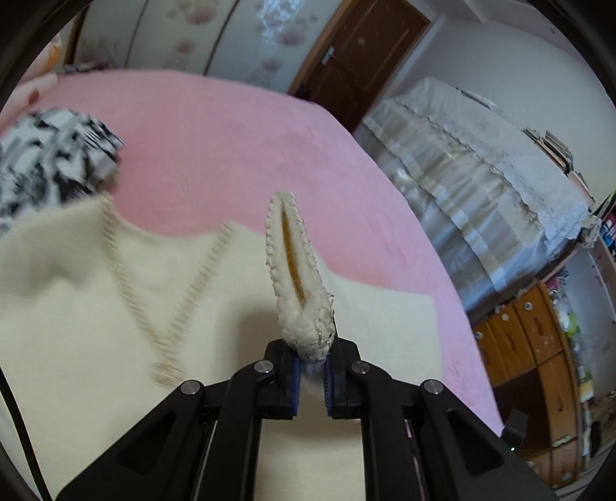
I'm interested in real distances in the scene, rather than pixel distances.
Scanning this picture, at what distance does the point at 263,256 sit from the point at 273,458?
0.26 m

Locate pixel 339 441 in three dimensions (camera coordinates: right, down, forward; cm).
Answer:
(3.8, 21.0, 21.5)

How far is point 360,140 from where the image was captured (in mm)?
1641

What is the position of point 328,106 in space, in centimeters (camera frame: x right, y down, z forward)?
(25.7, -177.1, 231.8)

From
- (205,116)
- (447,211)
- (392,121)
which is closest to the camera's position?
(205,116)

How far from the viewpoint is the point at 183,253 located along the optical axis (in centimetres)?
27.7

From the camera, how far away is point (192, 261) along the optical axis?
0.28m

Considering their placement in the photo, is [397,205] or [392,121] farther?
[392,121]

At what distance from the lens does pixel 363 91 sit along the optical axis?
7.261 ft

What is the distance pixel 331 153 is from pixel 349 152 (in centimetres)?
12.3

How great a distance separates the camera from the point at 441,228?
101.8cm

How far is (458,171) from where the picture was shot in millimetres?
954

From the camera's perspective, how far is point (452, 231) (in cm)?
97.8

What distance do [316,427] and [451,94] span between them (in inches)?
76.17

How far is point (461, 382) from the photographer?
1.160ft

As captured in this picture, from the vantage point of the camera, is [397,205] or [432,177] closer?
[397,205]

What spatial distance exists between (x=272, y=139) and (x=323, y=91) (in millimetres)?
2179
